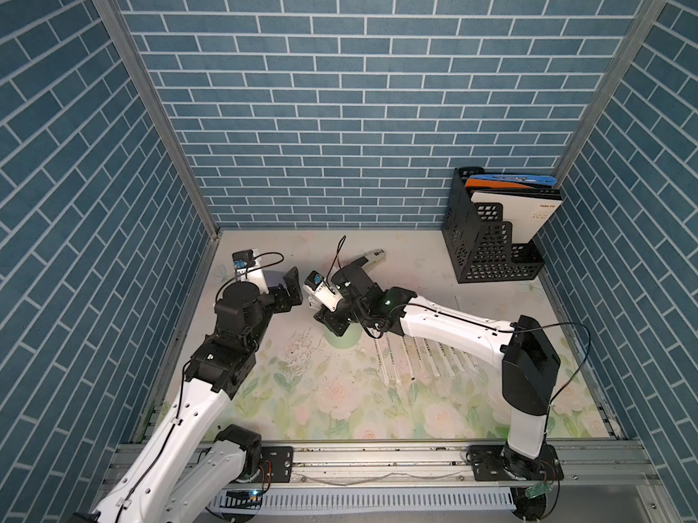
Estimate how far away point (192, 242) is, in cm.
114.1
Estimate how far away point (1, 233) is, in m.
0.523
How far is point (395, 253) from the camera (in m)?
1.166
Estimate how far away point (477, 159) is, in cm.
105.2
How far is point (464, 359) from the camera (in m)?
0.920
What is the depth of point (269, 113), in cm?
93.3
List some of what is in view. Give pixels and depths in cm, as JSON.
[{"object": "blue folder", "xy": [529, 180], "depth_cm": 96.5}, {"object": "black mesh file holder", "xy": [479, 246], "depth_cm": 94.1}, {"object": "aluminium base rail", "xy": [616, 465], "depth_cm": 77.2}]
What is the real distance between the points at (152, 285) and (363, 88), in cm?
78.6
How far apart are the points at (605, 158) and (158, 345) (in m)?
1.343
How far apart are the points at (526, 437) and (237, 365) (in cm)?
53.0
